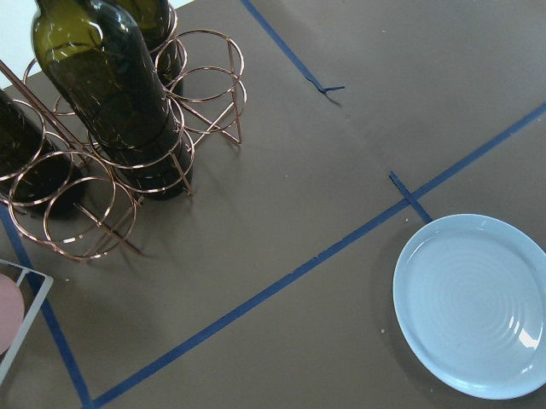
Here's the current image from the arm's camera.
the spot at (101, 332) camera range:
408 mm.
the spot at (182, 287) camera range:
426 mm.
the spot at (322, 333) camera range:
416 mm.
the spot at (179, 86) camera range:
512 mm.
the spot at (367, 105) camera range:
512 mm.
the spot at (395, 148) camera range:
492 mm.
